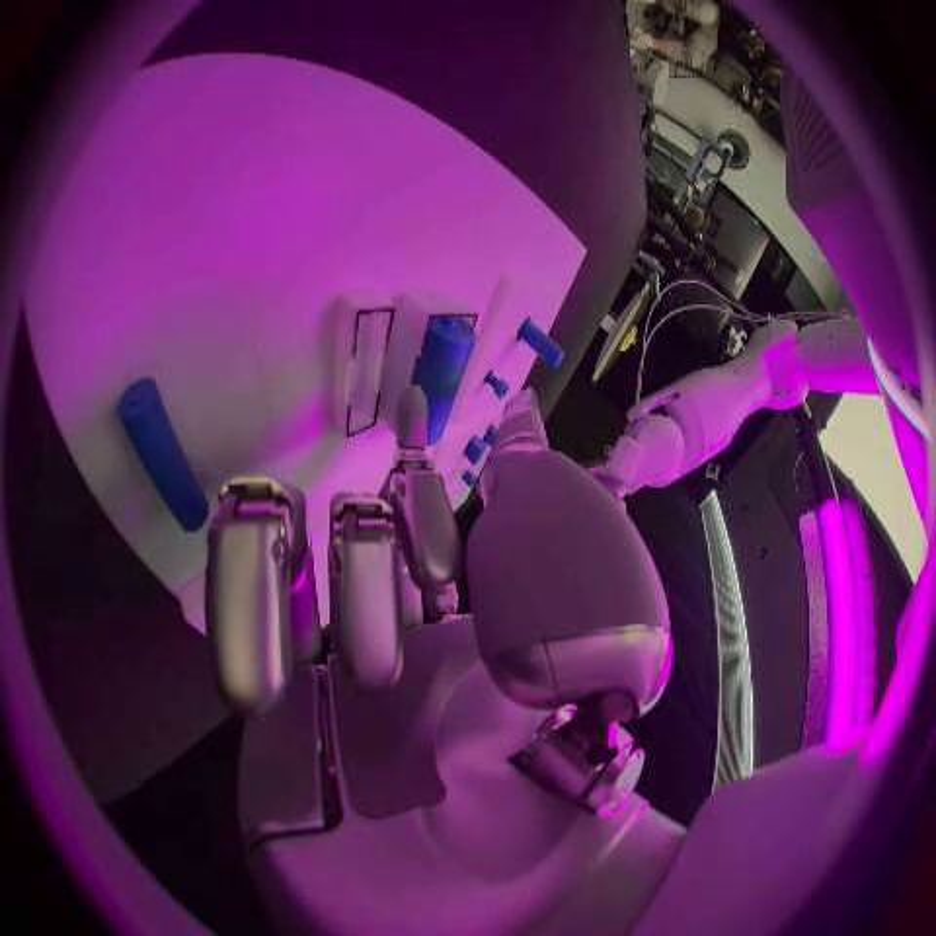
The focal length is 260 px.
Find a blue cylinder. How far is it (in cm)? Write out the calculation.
Position in the image: (441, 373)
Endpoints: (413, 367), (460, 382)
Size in pixels = sqrt((460 - 413)^2 + (382 - 367)^2) = 49 px
Real size ≈ 2.5 cm
Distance from the camera = focal length * real size / size in pixels = 260 * 2.5 / 49 = 13.3 cm
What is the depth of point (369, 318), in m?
0.096
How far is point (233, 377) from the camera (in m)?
0.072
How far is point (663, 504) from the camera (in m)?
1.815
